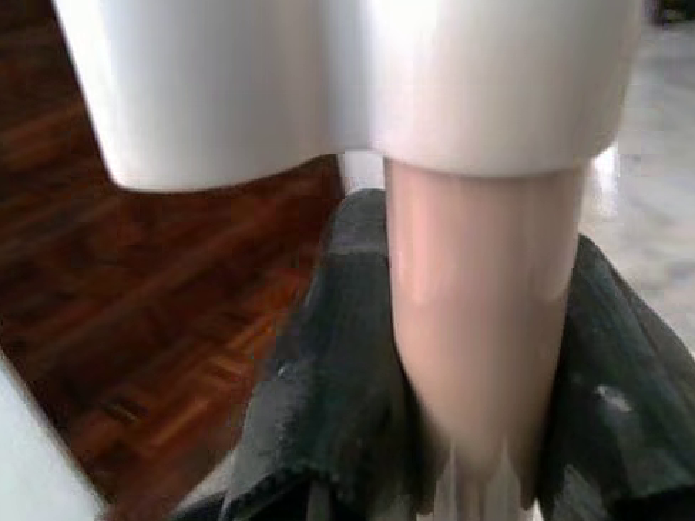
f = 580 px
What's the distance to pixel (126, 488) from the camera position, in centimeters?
93.7 cm

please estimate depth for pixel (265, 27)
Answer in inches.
2.9 in

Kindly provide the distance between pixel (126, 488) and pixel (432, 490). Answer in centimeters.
99.1 cm

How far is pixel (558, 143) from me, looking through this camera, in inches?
3.0 in

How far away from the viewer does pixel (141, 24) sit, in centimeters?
7.3 cm

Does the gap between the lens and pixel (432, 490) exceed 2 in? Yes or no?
yes

